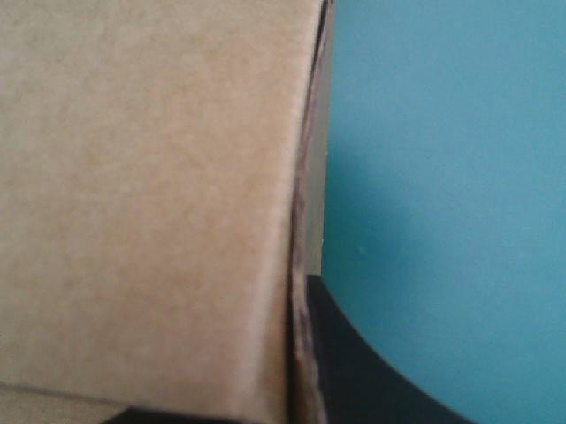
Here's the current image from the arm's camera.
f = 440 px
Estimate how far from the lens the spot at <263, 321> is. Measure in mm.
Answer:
66mm
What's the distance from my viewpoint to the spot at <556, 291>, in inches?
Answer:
9.9in
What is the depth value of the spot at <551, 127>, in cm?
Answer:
25.7cm
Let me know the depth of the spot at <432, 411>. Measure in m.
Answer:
0.062m
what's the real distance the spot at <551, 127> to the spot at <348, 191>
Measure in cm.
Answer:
12.2cm
